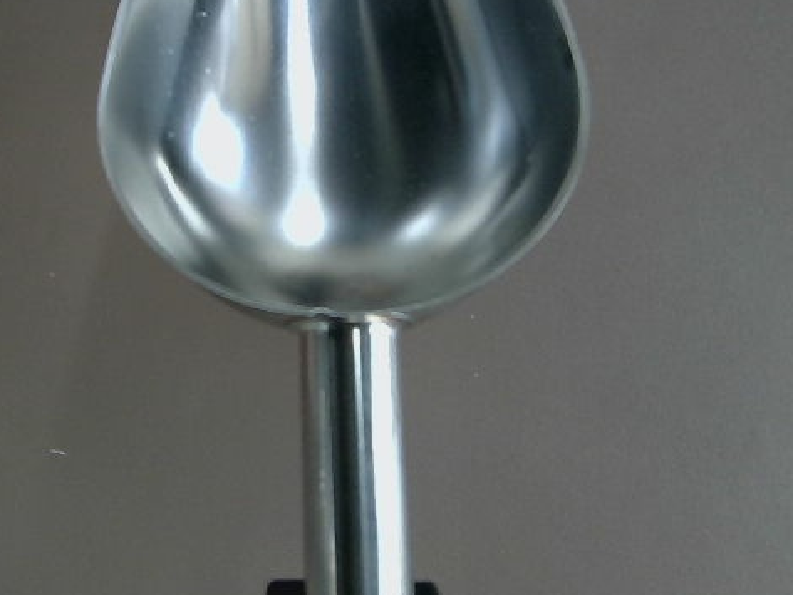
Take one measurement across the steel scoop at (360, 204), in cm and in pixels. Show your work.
Real span: about 10.8 cm
Edges: (123, 204), (562, 204)
Span in pixels = 562 - 123 = 439 px
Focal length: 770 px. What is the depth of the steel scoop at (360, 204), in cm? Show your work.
Depth = focal length * real span / span in pixels = 770 * 10.8 / 439 = 18.9 cm
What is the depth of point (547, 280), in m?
0.316
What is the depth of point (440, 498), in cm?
30.7
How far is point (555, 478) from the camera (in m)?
0.304
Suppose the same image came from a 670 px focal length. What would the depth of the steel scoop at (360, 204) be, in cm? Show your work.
Depth = focal length * real span / span in pixels = 670 * 10.8 / 439 = 16.5 cm
